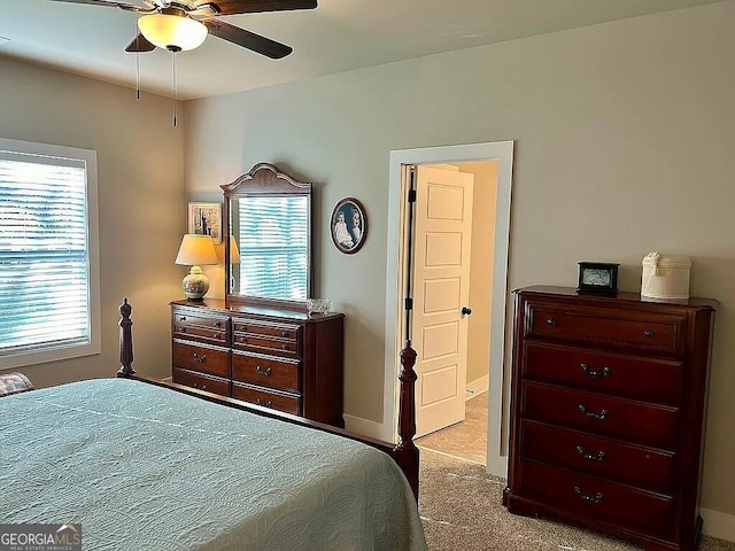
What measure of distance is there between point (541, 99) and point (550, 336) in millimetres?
1388

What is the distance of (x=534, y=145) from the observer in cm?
323

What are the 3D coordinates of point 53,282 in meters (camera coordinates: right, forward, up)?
(-2.38, 4.15, -0.06)

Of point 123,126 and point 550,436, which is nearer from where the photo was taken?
point 550,436

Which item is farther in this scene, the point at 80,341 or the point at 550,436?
the point at 80,341

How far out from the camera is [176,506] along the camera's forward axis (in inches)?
59.1

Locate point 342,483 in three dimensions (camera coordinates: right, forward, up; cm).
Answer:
(-8, 175, -67)

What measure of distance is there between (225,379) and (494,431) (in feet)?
6.77

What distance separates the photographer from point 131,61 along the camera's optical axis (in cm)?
378

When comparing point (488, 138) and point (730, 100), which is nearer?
point (730, 100)

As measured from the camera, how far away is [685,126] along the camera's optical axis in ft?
9.15

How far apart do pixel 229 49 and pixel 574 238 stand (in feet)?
7.97

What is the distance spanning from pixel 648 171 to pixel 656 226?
0.30 meters

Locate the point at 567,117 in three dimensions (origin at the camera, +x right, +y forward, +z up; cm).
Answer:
(114, 311, 90)

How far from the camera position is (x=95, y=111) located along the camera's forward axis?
432 cm

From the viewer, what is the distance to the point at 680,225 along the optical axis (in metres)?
2.82

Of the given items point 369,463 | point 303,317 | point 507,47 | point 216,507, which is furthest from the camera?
point 303,317

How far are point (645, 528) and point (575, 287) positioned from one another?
125cm

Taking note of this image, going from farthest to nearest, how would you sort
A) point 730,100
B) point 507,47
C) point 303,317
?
1. point 303,317
2. point 507,47
3. point 730,100

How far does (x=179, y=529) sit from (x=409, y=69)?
124 inches

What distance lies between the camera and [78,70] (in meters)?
4.04

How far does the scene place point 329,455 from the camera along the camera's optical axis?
1.88 meters

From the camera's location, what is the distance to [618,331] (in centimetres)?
264
